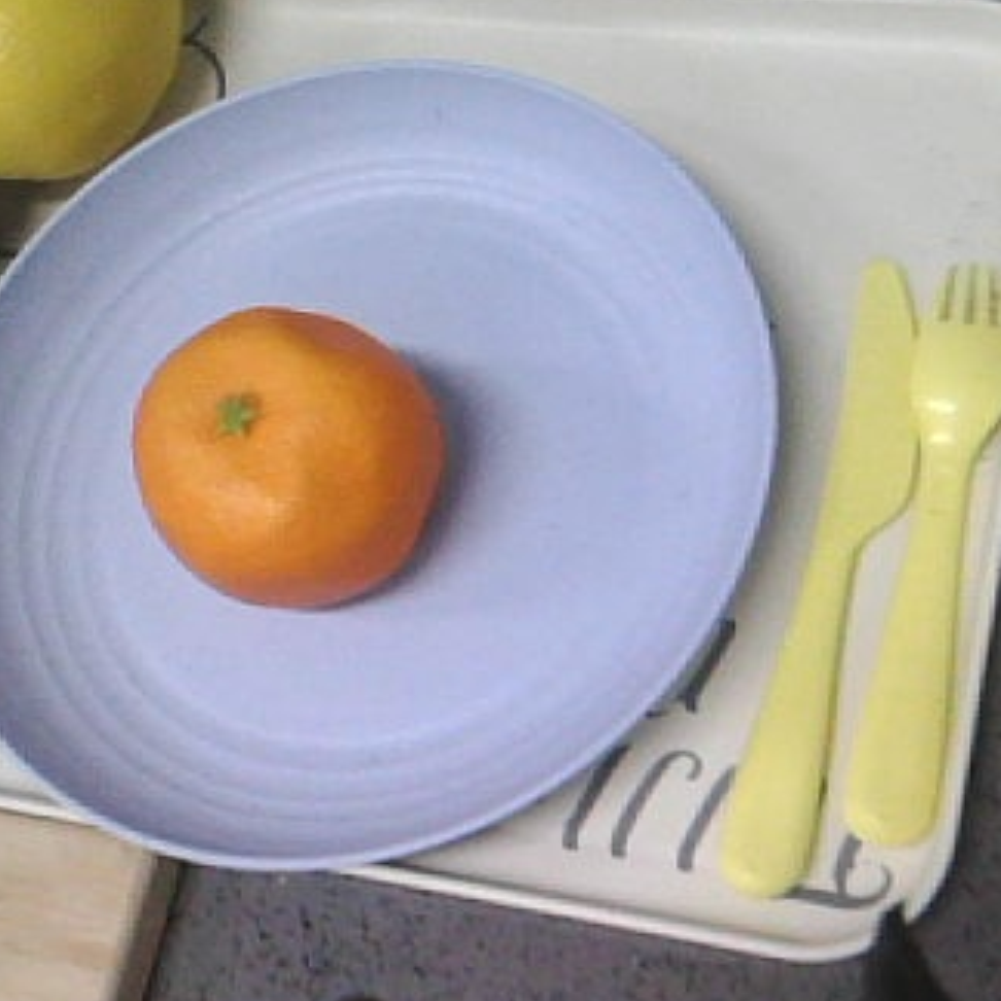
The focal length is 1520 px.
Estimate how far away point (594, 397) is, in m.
0.408
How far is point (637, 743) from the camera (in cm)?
37.3
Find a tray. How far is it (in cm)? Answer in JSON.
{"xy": [854, 125], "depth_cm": 42.0}
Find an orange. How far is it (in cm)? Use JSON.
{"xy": [285, 434], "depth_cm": 35.0}
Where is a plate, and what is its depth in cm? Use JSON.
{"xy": [471, 211], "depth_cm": 43.2}
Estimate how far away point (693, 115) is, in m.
0.430
